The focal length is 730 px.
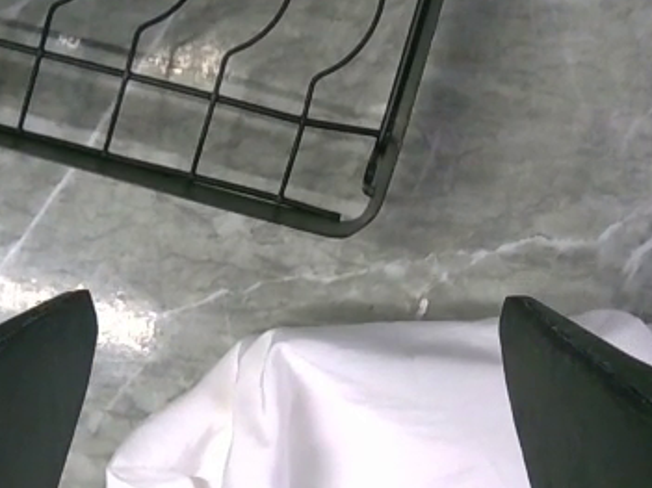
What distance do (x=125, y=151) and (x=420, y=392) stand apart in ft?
0.513

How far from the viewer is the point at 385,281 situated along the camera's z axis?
0.308 meters

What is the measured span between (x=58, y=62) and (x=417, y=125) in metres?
0.153

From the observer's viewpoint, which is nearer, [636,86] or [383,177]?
[383,177]

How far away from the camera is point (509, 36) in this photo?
293 mm

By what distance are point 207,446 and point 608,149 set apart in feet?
0.674

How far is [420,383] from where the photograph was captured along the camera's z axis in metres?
0.269

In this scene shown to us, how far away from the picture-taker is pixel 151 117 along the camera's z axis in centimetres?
30.5

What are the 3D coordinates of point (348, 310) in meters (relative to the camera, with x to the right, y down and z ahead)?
(0.009, 0.028, 0.310)

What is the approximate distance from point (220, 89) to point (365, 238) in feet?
0.284

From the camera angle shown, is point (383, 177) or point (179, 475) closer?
point (383, 177)

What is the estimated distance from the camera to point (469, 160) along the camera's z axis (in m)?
0.300

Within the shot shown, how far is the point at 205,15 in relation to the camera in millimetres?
298

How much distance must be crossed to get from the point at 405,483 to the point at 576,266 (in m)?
0.114

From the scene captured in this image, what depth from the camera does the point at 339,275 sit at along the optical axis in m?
0.309

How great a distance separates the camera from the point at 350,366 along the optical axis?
0.907 ft

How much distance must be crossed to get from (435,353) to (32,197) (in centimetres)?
18.2

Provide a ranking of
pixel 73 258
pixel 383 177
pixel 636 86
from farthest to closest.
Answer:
pixel 73 258 → pixel 636 86 → pixel 383 177

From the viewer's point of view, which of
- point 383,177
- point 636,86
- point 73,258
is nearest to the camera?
point 383,177

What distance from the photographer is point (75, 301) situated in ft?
0.458

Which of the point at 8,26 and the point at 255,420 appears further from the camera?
the point at 8,26

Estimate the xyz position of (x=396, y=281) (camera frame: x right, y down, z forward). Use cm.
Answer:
(3.0, 1.5, 30.8)

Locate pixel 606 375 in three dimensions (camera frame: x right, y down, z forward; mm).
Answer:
(38, 18, 99)
